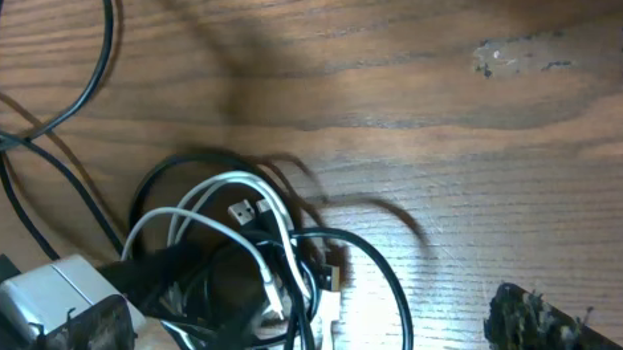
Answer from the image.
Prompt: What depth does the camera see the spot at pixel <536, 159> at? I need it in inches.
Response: 7.3 in

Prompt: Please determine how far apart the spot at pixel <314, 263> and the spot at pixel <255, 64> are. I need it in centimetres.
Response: 10.6 cm

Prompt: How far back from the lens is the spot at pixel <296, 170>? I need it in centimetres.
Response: 22.0 cm

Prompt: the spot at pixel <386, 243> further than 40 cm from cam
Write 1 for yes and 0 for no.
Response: 0

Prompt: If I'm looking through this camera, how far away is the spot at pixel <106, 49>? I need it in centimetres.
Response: 24.0 cm

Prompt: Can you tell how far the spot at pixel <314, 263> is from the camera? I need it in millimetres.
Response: 223 mm

